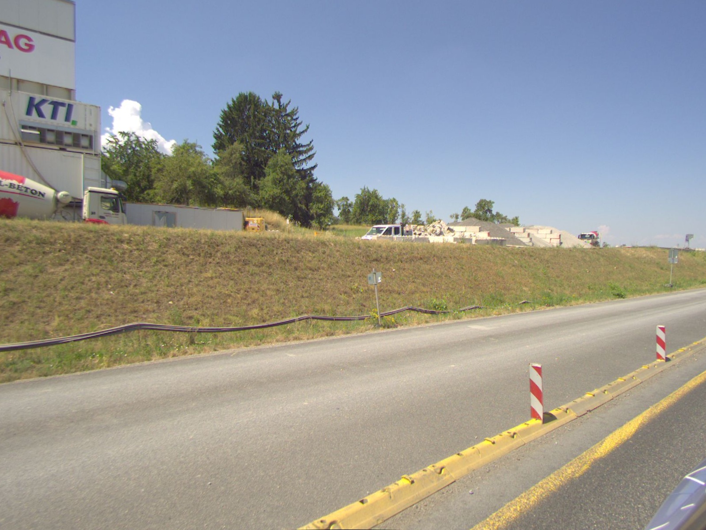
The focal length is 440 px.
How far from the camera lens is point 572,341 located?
336 inches

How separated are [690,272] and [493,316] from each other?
43.6 meters

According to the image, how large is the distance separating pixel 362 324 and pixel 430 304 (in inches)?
217

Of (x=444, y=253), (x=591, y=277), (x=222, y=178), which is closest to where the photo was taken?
(x=444, y=253)

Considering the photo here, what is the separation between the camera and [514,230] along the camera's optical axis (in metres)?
57.4

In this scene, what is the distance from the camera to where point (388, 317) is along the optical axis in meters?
13.2

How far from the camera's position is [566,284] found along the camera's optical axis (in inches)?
979

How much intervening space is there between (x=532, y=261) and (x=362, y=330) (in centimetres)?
1944

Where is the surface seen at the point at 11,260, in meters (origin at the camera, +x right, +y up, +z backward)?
(-7.67, 0.10, -9.73)

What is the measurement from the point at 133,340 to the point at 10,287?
371cm

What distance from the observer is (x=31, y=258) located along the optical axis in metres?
10.0

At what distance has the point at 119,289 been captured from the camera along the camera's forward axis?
34.1 ft

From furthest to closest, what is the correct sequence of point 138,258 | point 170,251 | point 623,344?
point 170,251
point 138,258
point 623,344

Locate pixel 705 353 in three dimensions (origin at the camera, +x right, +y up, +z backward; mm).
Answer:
(5863, -1416, -7368)

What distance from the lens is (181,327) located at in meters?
10.0

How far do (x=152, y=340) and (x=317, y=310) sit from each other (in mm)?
5237

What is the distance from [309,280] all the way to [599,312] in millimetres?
9077

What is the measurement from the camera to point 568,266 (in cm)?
2851

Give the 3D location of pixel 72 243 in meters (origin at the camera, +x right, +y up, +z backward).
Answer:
(-7.10, 0.53, -10.97)

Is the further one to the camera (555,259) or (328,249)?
(555,259)

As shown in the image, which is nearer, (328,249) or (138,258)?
(138,258)

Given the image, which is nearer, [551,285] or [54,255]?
[54,255]

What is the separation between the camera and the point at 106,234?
38.4 ft
